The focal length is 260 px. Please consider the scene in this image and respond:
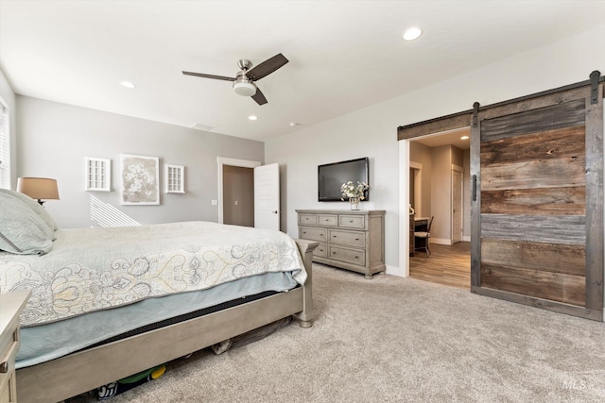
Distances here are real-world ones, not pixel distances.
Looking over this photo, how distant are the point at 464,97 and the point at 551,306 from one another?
91.4 inches

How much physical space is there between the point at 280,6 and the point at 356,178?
265 cm

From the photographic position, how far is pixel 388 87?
329 centimetres

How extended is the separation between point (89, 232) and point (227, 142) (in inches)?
138

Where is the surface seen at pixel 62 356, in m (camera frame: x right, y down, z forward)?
(-1.13, 0.73, 1.20)

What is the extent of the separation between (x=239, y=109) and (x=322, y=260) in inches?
108

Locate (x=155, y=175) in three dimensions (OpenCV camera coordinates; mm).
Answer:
(-2544, -458, 4414)

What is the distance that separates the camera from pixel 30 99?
137 inches

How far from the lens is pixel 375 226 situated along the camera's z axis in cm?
367

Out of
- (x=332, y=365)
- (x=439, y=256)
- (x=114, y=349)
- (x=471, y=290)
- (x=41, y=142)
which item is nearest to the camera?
(x=114, y=349)

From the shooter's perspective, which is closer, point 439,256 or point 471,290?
point 471,290

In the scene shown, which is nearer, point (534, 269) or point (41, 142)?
point (534, 269)

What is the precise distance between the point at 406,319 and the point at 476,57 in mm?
2696

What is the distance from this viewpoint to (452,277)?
3.52 metres

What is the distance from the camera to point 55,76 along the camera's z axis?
2.92 meters

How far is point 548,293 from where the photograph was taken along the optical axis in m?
2.43

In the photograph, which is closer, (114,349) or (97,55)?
(114,349)

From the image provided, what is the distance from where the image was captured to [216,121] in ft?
14.7

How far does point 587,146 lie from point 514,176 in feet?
1.80

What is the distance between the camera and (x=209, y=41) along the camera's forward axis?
2295mm

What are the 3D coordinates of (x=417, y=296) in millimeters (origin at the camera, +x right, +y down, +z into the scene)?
(1263, 1050, 2805)

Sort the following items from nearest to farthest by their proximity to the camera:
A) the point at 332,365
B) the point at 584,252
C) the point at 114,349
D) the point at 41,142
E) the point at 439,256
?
the point at 114,349 → the point at 332,365 → the point at 584,252 → the point at 41,142 → the point at 439,256

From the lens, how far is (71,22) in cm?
204
